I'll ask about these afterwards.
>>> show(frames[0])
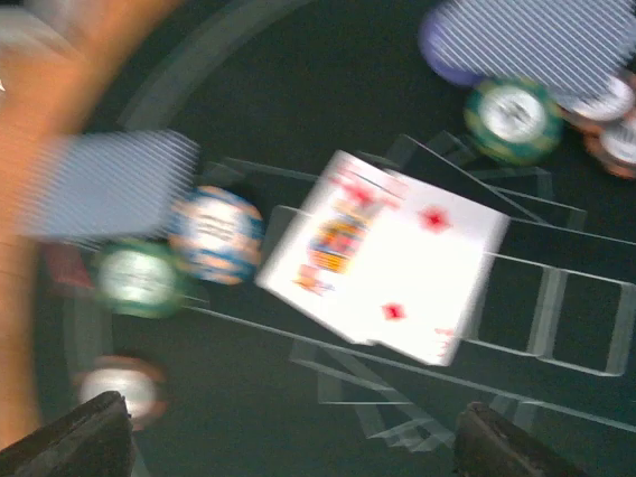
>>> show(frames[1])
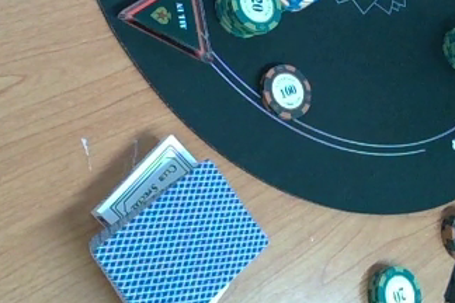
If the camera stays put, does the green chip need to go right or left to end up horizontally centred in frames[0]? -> left
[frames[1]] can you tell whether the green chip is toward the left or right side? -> right
